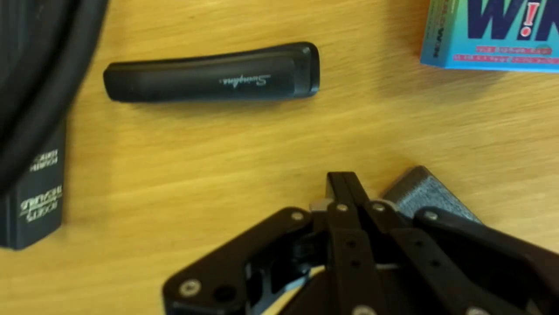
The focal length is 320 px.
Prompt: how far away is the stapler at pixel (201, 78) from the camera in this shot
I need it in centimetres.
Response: 22.9 centimetres

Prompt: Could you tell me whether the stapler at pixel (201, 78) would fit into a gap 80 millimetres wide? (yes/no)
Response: yes

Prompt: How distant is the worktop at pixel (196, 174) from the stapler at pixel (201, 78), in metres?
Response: 0.109 metres

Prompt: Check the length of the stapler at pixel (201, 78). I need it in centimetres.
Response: 16.5 centimetres

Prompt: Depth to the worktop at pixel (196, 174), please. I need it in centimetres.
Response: 30.7 centimetres

